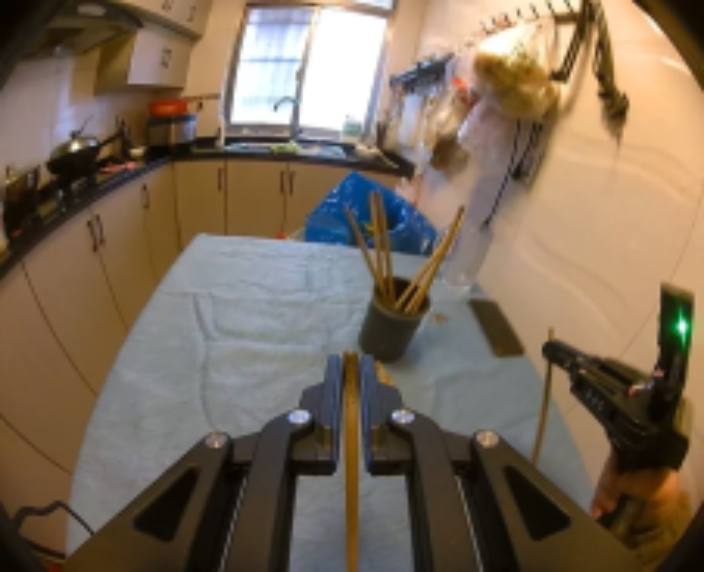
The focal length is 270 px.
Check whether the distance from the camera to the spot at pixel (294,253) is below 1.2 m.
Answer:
yes
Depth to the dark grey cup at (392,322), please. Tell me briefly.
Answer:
Approximately 0.340 m.
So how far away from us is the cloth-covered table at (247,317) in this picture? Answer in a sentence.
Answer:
It's about 0.403 m away.
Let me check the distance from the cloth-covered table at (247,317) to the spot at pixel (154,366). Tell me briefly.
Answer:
Roughly 0.168 m in a straight line.
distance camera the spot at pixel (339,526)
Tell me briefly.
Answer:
Close to 0.192 m.
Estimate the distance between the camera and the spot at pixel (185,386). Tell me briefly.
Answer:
Around 0.280 m.
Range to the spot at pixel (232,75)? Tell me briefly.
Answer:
About 1.397 m from the camera.
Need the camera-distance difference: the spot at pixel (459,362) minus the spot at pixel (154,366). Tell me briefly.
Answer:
by 0.129 m
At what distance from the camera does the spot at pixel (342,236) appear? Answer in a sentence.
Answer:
The spot at pixel (342,236) sits about 0.874 m away.
